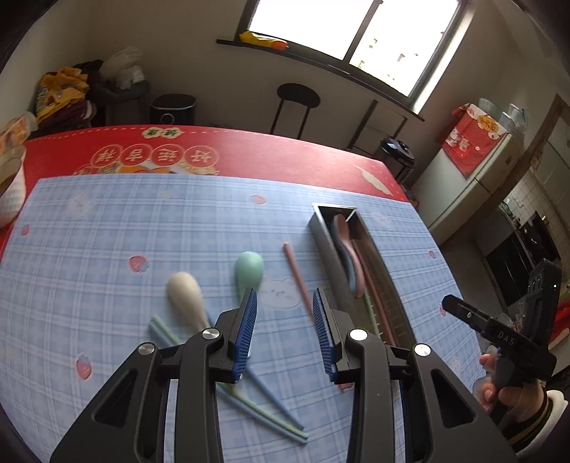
Q: Using depth, how far is pixel 271,363 from pixel 257,219? Report lengths in metres. Reply in plain English.
A: About 0.217 metres apart.
Q: State how much farther from the camera pixel 294,55 is than pixel 231,396. Report lengths in metres. Reply in plain English.
A: Pixel 294,55 is farther by 0.680 metres.
Q: Measure the straight-line distance from pixel 176,321 to pixel 294,55. Report lengths in metres. Reply in plain English.
A: Roughly 1.245 metres.
Q: How far apart, point to point, are pixel 370,217 and pixel 218,156? Report lengths in metres. Reply in plain English.
A: I get 0.353 metres.
Q: Checking: how far is pixel 257,219 from my camera right now? Report lengths in metres. Reply in plain English.
A: 0.350 metres, roughly.
